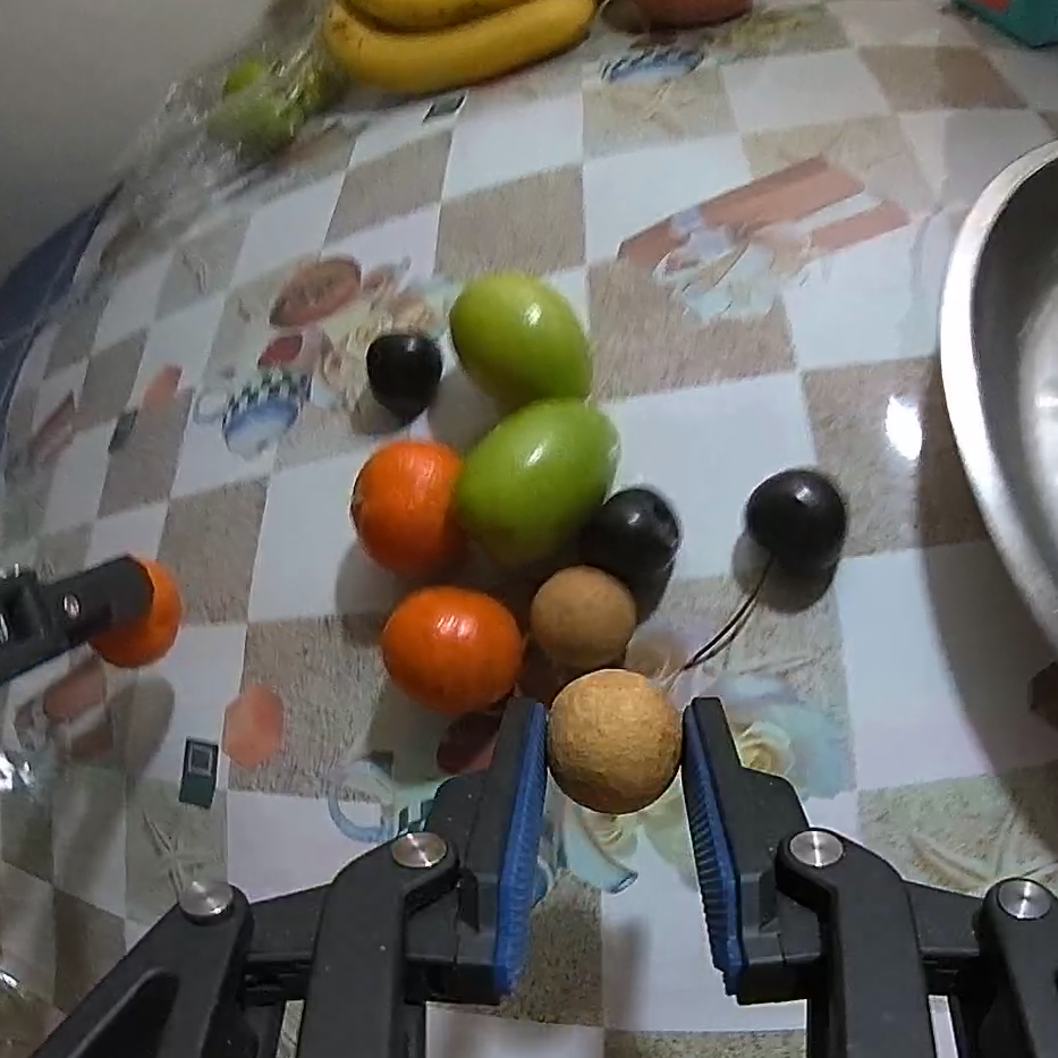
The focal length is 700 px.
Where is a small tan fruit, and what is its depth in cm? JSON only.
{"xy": [611, 730], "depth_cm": 11.3}
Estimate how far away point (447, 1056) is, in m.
0.16
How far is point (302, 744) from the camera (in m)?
0.21
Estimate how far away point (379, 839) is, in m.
0.19
